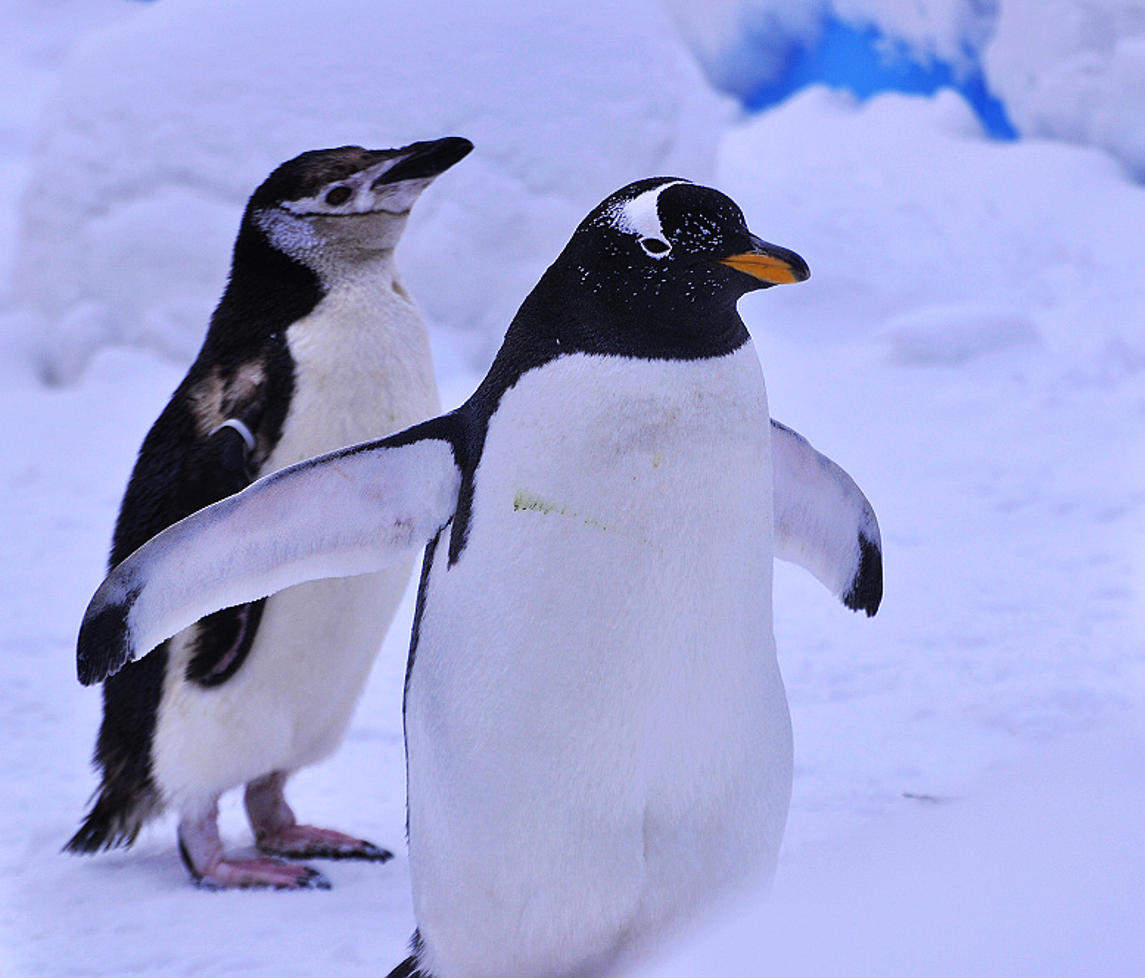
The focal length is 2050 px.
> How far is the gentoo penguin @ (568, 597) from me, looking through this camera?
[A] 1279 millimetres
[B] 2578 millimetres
A
